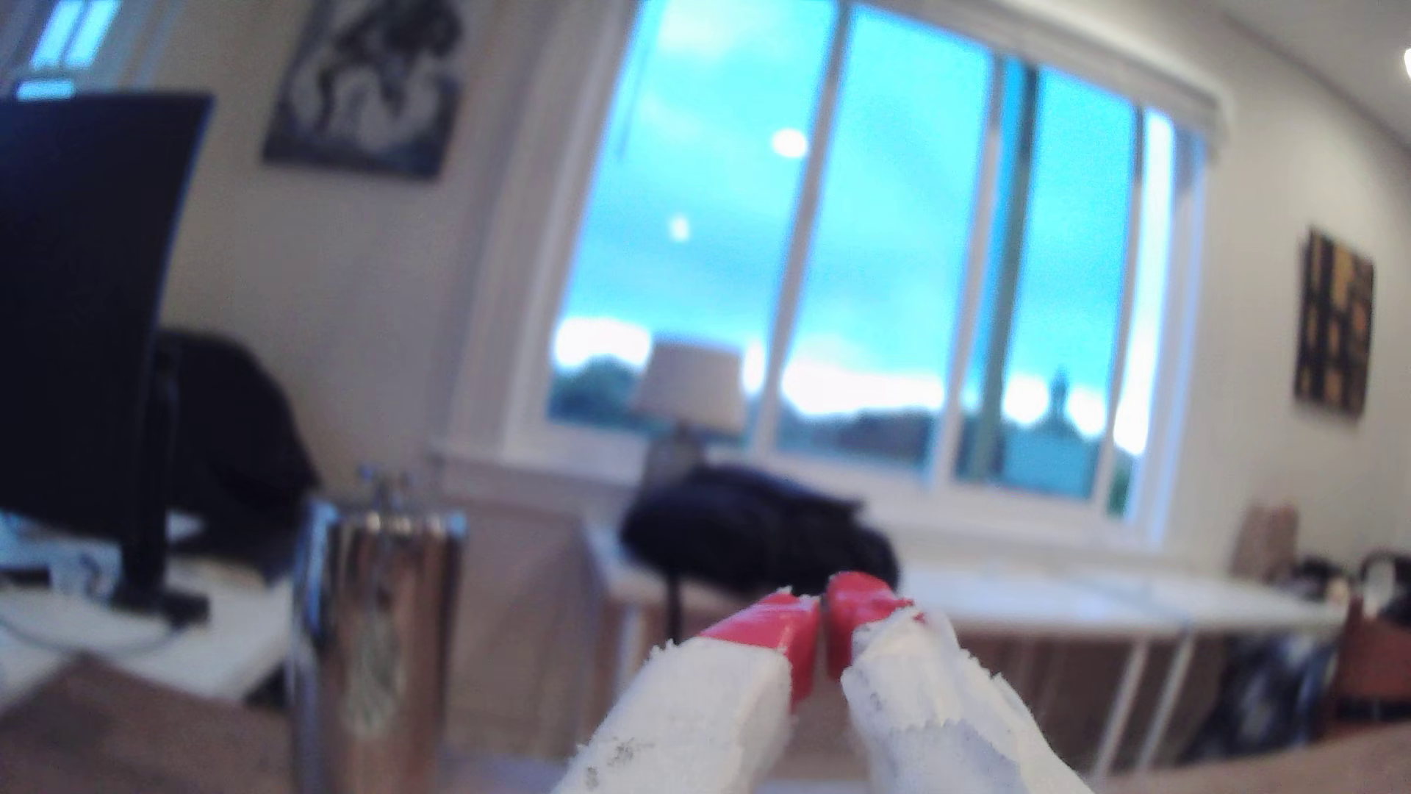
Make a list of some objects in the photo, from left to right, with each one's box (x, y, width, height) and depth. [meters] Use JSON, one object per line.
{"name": "black computer monitor", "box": [0, 94, 212, 515], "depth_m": 0.584}
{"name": "framed picture", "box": [263, 0, 210, 179], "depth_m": 1.659}
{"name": "shiny metal flask", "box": [286, 467, 179, 327], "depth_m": 0.431}
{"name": "table lamp", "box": [633, 340, 114, 153], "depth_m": 1.689}
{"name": "framed picture", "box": [1295, 229, 79, 187], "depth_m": 2.214}

